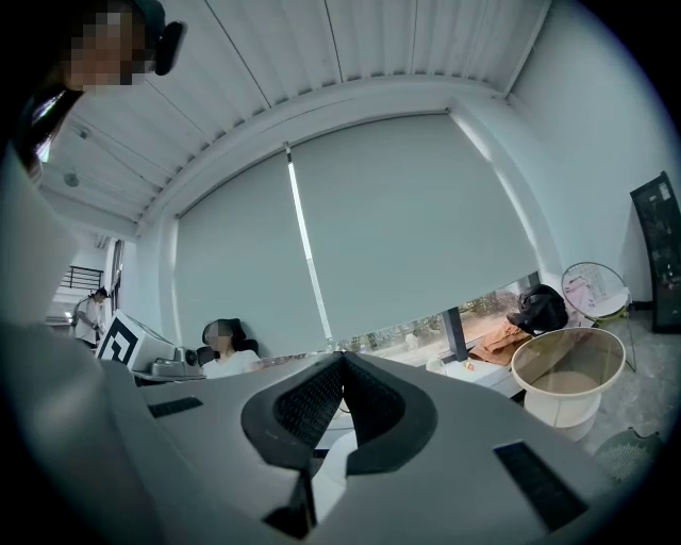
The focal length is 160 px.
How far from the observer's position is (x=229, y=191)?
1.341 metres

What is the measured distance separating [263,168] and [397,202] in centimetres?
130.1

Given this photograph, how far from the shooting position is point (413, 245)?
1.000 meters

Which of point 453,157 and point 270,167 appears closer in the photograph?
point 453,157

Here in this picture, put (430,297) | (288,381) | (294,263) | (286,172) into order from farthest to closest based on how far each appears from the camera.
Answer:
(286,172)
(294,263)
(430,297)
(288,381)

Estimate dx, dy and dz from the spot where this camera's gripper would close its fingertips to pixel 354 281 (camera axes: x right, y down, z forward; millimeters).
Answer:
(77, -13, 927)

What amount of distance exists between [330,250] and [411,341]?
1055 millimetres

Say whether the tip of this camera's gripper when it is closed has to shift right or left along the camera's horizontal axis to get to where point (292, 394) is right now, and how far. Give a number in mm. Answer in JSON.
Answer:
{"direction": "left", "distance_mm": 17}

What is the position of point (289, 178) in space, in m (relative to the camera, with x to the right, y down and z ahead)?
(-0.468, -0.840, 1.222)

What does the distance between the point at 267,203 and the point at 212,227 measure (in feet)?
2.303

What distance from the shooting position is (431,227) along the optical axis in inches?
39.11

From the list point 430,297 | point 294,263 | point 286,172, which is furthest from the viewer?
point 286,172

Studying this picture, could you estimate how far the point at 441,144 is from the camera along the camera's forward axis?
105.5 cm

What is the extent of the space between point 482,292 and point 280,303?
55.60 inches

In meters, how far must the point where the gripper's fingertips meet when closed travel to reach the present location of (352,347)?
1.391

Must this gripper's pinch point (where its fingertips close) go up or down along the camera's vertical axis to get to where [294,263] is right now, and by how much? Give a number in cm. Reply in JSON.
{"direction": "up", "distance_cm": 13.8}

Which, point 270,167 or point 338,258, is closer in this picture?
point 338,258

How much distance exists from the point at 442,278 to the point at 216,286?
1810 mm

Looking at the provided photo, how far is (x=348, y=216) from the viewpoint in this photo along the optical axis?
1.094m

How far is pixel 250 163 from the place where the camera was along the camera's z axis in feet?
4.283

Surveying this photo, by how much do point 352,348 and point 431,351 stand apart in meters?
0.667

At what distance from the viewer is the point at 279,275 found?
1.123 metres

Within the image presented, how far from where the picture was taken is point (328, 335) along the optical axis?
1.020 meters

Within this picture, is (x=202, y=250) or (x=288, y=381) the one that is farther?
(x=202, y=250)

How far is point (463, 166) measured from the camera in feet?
3.286

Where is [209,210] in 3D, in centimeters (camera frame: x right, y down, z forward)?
(-146.8, -70.9, 136.7)

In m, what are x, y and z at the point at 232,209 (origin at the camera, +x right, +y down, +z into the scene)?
(-1.072, -0.637, 1.293)
